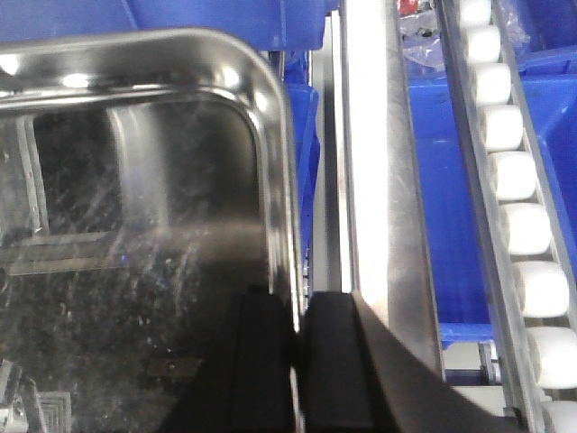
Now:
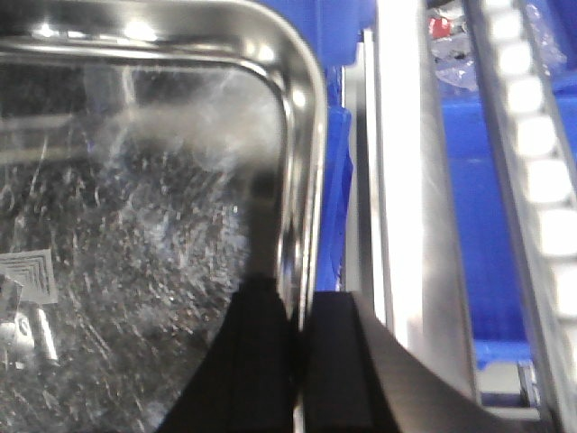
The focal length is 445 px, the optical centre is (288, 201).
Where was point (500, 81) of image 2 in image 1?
[469, 67]
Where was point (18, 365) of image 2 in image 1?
out of view
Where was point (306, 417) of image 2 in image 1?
on the gripper
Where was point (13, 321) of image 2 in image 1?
out of view
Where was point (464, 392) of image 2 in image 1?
hidden
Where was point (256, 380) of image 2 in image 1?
on the gripper
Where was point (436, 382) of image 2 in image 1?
on the gripper
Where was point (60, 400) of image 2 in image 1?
out of view
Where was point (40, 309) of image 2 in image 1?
out of view
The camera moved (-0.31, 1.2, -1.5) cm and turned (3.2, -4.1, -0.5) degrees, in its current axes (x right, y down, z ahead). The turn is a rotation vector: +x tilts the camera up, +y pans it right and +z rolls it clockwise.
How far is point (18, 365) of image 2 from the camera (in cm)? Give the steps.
Same point in image 1: out of view, so can't triangulate
Depth by eye ≈ 15.6 cm
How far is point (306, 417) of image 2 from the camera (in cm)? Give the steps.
Same point in image 1: it moves with the camera, so can't triangulate
Depth by eye ≈ 7.2 cm
